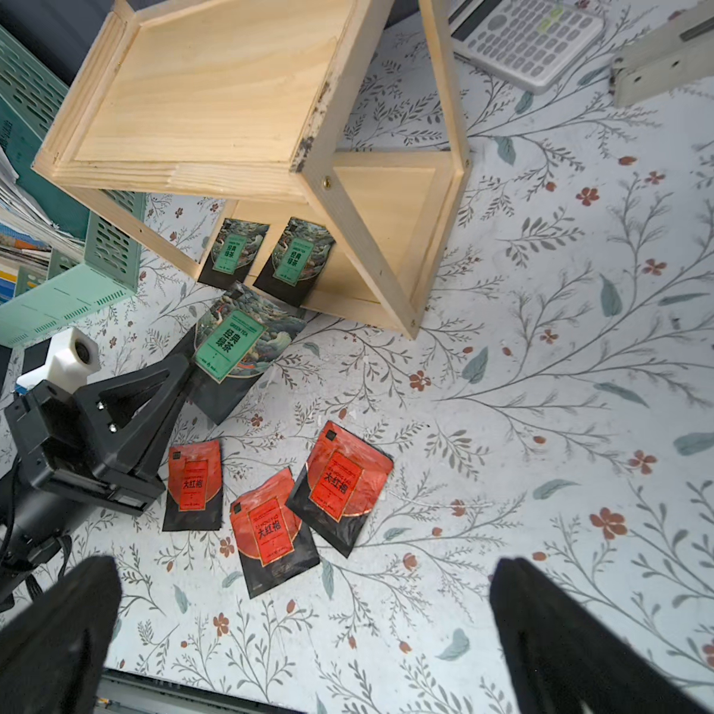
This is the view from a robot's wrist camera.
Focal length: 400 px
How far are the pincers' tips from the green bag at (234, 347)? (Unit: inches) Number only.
7.8
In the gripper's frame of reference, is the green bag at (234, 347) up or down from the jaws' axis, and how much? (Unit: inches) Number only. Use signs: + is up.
-1.4
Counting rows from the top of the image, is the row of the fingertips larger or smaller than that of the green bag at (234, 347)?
larger
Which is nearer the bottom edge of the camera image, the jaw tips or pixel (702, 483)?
the jaw tips
